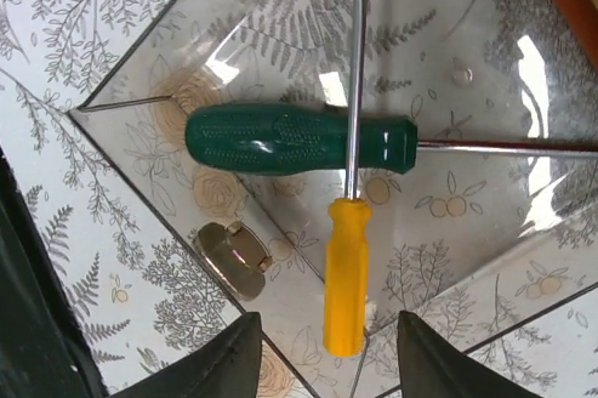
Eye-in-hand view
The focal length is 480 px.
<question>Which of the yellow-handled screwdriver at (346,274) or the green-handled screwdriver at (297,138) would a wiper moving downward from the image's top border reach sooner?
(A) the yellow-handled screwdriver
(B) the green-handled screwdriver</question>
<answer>B</answer>
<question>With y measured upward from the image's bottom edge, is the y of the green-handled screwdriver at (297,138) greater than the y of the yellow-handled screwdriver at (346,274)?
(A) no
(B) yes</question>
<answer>B</answer>
